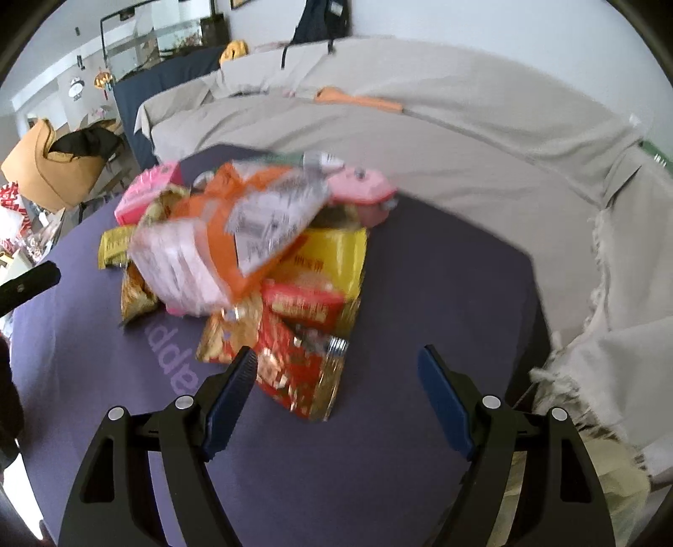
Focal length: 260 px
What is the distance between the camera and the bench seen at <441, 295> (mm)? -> 188 millimeters.
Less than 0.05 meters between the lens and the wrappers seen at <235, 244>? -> No.
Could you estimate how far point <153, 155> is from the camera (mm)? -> 1417 millimeters.
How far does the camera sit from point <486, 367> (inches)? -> 6 inches.
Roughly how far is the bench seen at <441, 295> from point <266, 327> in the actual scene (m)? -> 0.13 meters.
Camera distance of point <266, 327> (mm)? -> 128 millimeters.
